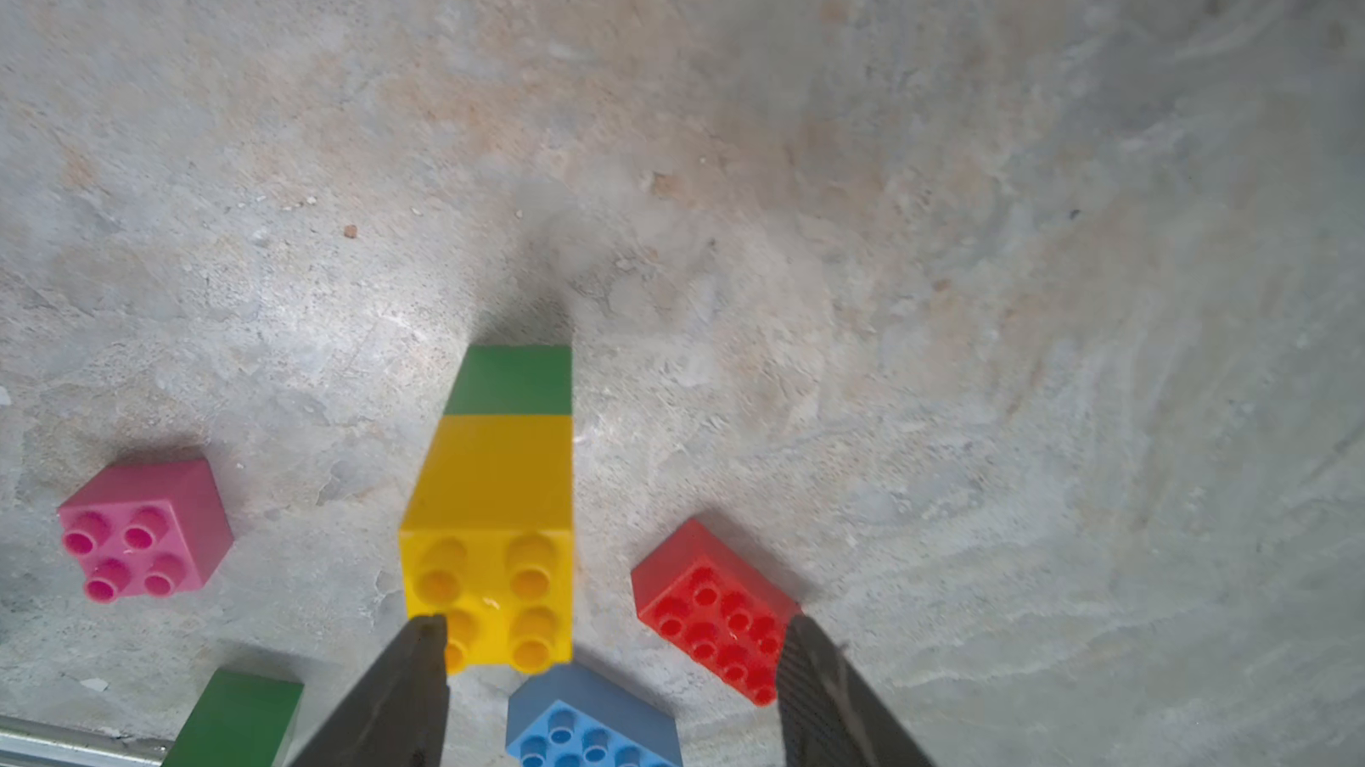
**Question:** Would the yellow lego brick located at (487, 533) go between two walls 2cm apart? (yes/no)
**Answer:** No

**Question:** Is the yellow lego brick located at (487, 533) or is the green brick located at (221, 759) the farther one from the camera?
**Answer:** The green brick

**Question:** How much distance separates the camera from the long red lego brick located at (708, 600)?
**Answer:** Around 19.0cm

